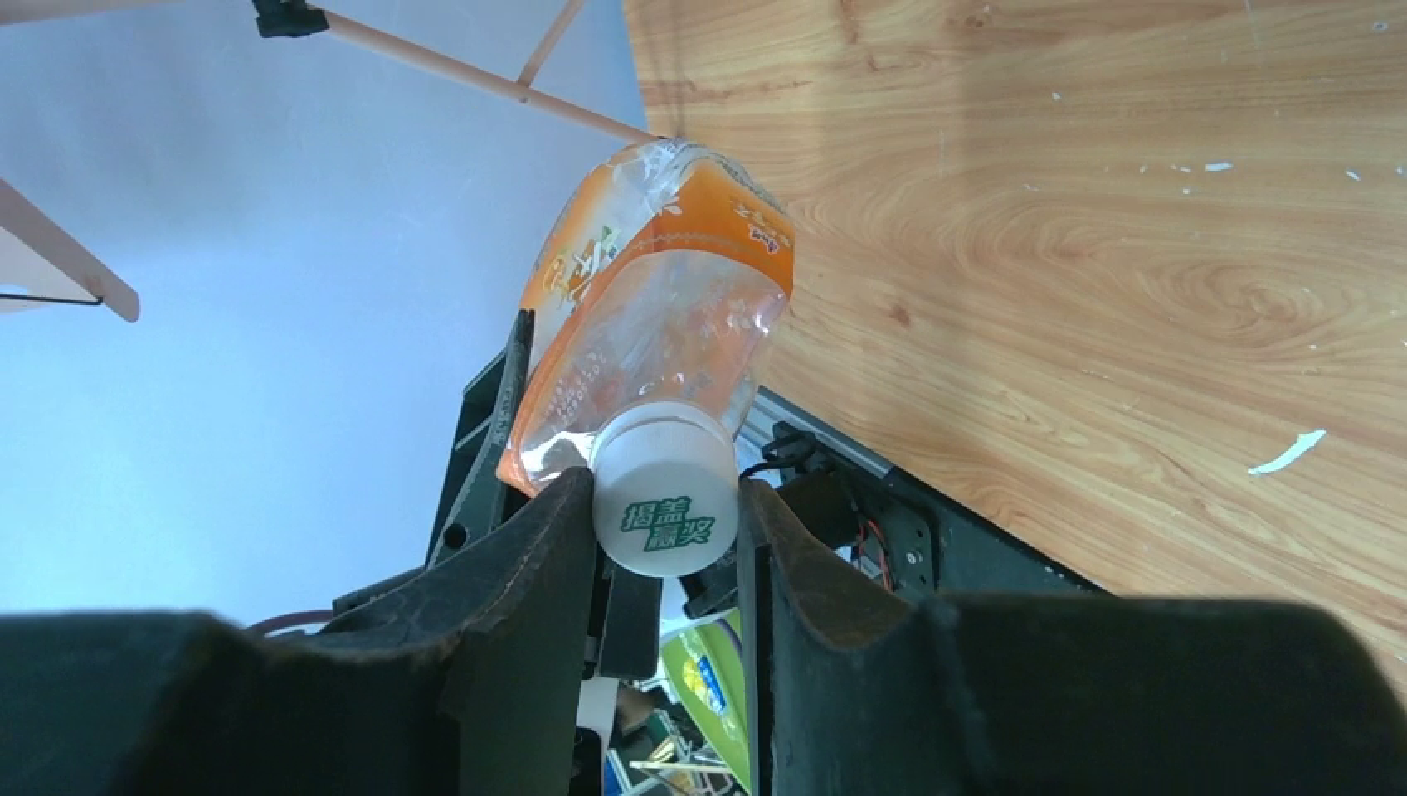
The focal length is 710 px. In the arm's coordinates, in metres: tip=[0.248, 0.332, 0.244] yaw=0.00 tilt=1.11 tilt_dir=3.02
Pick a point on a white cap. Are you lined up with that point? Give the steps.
White cap: at (661, 451)
Spot straight below the gripper: (1325, 220)
Error right in the image ≈ 0.003 m
Error up in the image ≈ 0.012 m, ignoring height (the point only appears below the landing spot because of the viewpoint)
Image right, in the arm's axes = (cos(yaw), sin(yaw)) = (cos(0.00), sin(0.00)) = (1.000, 0.000)
Image up, in the arm's axes = (-sin(yaw), cos(yaw)) = (0.000, 1.000)
Move = error right × image right + error up × image up = 0.003 × (1.000, 0.000) + 0.012 × (0.000, 1.000) = (0.003, 0.012) m
New position = tip + move = (0.248, 0.332) + (0.003, 0.012) = (0.251, 0.344) m
Distance to move = √(0.003² + 0.012²) = 0.012 m
Lined up (within 0.02 m)? 0.012 < 0.02, so yes
